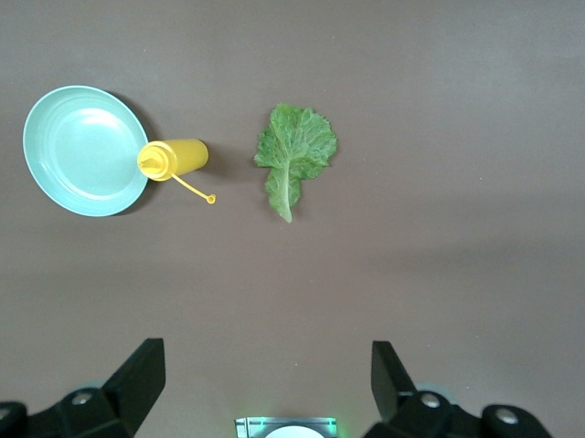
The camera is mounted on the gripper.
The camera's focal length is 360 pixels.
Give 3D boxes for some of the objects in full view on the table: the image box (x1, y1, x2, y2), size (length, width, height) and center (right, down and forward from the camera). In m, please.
- yellow squeeze bottle: [137, 139, 216, 203], [0.094, 0.045, 0.150], [-0.144, -0.063, 0.489] m
- green lettuce leaf: [254, 104, 337, 223], [0.151, 0.107, 0.034], [-0.006, -0.093, 0.532] m

